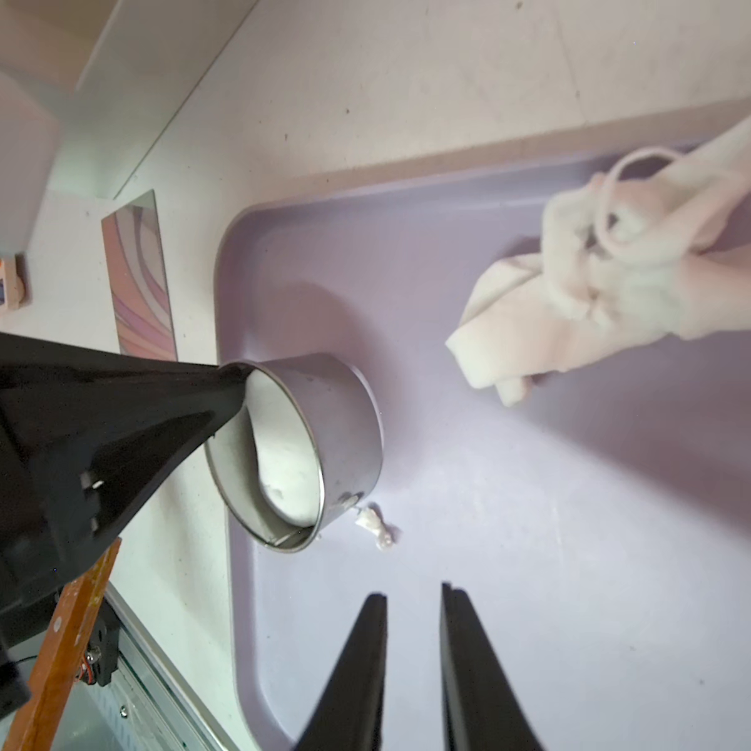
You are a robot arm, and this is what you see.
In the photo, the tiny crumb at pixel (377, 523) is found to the left of the gripper.
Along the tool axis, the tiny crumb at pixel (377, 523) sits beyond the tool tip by seven centimetres.
